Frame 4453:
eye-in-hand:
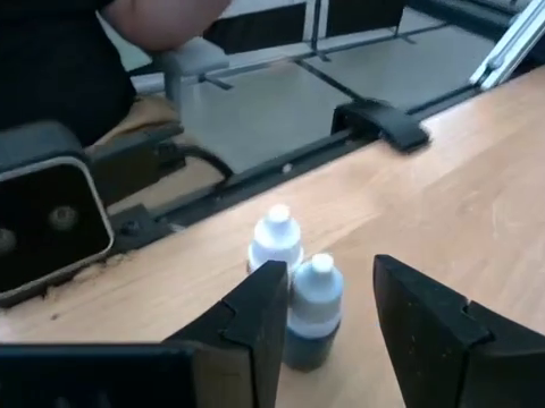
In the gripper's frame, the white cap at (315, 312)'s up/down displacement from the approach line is 0.7 centimetres down.
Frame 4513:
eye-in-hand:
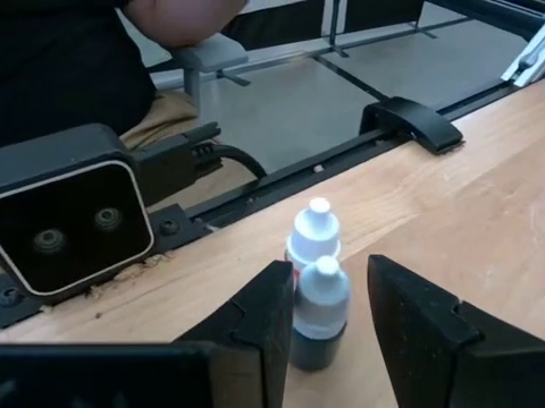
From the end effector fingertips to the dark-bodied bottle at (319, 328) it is 1.8 centimetres.
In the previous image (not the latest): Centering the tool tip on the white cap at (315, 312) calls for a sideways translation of 0.5 centimetres left.
